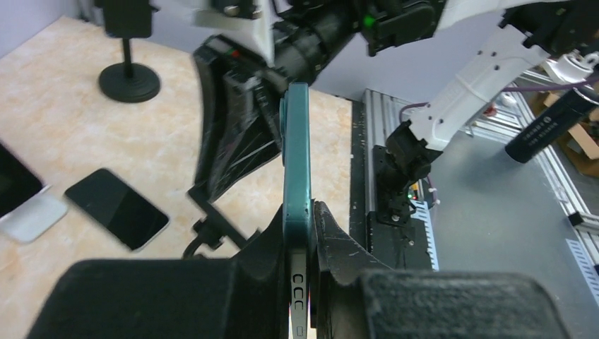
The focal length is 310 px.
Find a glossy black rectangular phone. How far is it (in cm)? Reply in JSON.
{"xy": [102, 195], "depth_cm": 45.6}
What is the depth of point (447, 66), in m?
0.754
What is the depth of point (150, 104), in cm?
60.2
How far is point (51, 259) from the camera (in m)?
0.395
